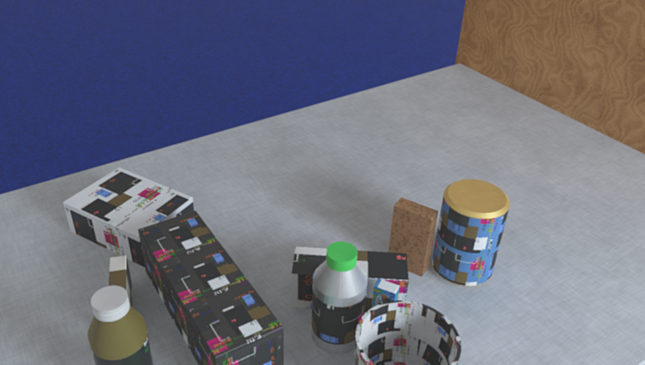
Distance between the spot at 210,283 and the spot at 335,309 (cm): 13.1
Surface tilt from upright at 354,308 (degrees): 0
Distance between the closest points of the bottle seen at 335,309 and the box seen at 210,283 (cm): 4.6
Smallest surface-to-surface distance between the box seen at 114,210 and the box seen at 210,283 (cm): 0.8
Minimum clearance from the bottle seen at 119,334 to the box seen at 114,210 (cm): 14.9
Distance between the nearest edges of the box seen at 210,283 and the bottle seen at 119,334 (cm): 4.2
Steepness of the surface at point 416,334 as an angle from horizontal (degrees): 85
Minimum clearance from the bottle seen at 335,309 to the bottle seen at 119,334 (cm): 16.3
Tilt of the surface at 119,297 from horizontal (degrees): 0
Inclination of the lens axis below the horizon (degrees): 35
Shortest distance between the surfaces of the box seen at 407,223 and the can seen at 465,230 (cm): 0.5
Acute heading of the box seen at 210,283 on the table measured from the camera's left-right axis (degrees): 57
